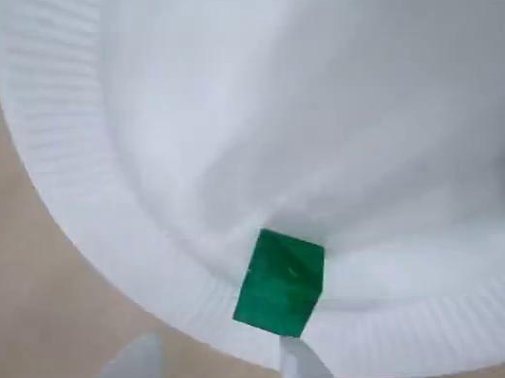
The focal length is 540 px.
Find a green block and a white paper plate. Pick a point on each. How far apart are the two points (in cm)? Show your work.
Green block: pixel (281, 286), depth ≈ 14.9 cm
White paper plate: pixel (124, 69), depth ≈ 13.7 cm
Difference in the image plane ≈ 7.4 cm
Depth difference = 14.9 − 13.7 = 1.2 cm
Straight-line distance = √(difference in the image plane² + depth difference²) = √(7.4² + 1.2²) = 7.5 cm
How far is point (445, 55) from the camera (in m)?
0.122
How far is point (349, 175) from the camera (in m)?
0.150
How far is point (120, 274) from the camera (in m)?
0.179
